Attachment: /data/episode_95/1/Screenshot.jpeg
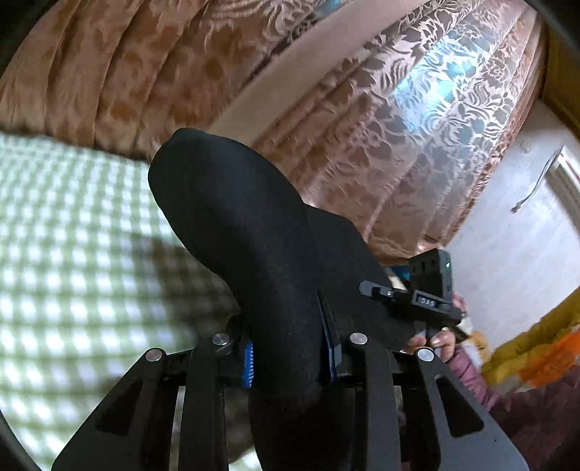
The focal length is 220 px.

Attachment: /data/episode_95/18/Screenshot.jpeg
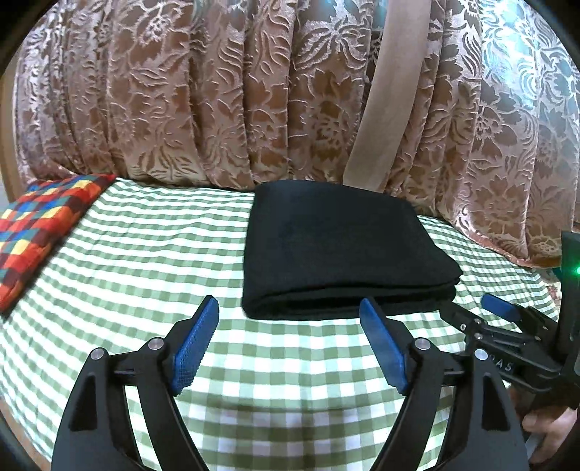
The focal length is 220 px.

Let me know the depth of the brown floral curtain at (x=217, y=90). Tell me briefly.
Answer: Depth: 307 millimetres.
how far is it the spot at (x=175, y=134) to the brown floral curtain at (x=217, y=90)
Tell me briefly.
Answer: Best guess: 120 millimetres.
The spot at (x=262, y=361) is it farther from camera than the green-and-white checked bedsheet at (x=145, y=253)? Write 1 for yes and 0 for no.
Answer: 0
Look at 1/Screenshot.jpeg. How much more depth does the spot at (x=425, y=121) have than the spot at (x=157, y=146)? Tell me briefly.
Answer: The spot at (x=425, y=121) is farther by 91 millimetres.
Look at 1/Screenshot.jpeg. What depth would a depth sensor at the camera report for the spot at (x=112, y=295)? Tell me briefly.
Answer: Its depth is about 166 millimetres.
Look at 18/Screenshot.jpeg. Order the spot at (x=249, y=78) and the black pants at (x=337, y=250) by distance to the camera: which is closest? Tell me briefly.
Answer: The black pants at (x=337, y=250) are closer.
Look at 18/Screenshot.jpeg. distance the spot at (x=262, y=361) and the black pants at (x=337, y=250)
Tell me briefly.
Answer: roughly 147 millimetres
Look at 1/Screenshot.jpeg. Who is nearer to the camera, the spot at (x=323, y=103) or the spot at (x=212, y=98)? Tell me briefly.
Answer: Pretty sure it's the spot at (x=212, y=98).
